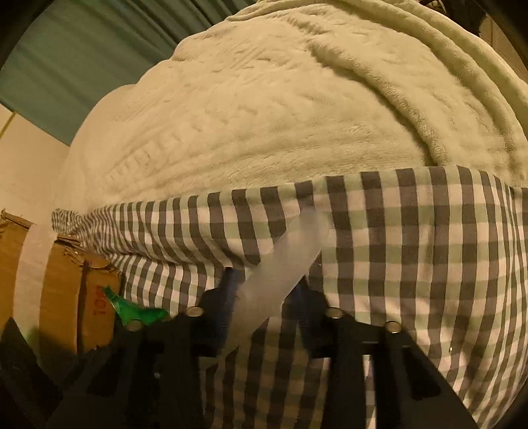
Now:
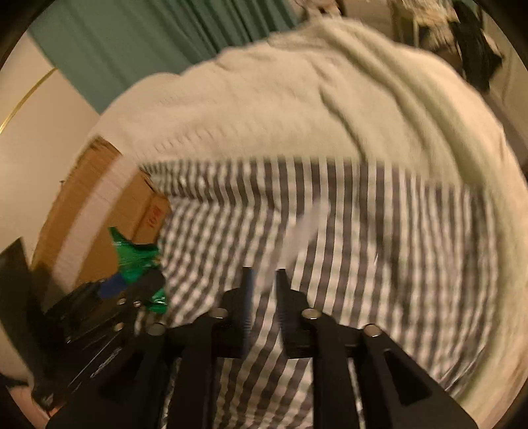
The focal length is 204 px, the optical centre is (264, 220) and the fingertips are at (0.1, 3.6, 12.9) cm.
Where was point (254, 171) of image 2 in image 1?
[217, 216]
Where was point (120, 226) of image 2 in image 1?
[58, 329]
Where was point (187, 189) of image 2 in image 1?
[134, 245]
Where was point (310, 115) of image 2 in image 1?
[301, 82]
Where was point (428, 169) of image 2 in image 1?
[510, 168]
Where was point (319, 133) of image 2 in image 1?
[327, 106]
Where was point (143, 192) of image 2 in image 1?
[71, 274]
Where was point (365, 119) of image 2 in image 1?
[396, 70]
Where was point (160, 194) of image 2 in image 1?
[97, 263]
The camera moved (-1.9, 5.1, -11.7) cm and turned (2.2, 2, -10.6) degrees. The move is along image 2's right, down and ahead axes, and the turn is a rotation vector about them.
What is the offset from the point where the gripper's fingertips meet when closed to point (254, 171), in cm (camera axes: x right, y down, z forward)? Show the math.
In image 1: (217, 216)
Lens distortion: small
With the camera's turn undone = (217, 216) rotated by (-2.2, -2, 10.6) degrees = (210, 214)
Shift in x = 210 - 254 = -44 px
Pixels from centre = 210 - 264 = -54 px
Depth = (focal length * move right - pixels from centre * move ahead) / shift = (204 * (-1.9) - (-54) * (-11.7)) / (-44) = (-387.6 - 631.8) / (-44) = -1019.4 / (-44) = 23.2 cm
Right of the camera ≈ -1.1 cm
Down from the camera ≈ -5.8 cm
Offset = (right, down, depth) - fingertips = (-1.1, -5.8, 23.2) - (0.1, 3.6, 12.9) = (-1.2, -9.4, 10.3) cm
Between the fingers? no
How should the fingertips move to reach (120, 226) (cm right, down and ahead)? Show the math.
In image 1: (58, 329)
Lens distortion: too large to triangulate
Estimated depth ≈ 18.7 cm
Right of the camera ≈ -16.1 cm
Down from the camera ≈ 0.6 cm
Offset = (right, down, depth) - fingertips = (-16.1, 0.6, 18.7) - (0.1, 3.6, 12.9) = (-16.2, -3.0, 5.8) cm
Between the fingers? no
